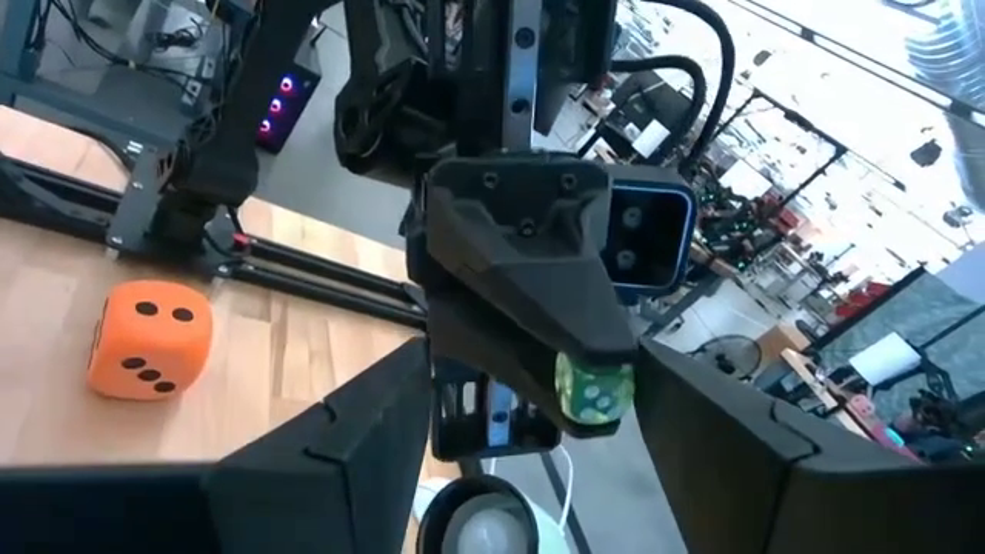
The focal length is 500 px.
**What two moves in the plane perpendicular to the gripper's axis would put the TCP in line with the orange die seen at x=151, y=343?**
29.9 cm to the left and 14.4 cm down

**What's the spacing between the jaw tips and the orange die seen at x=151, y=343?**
43.2 cm

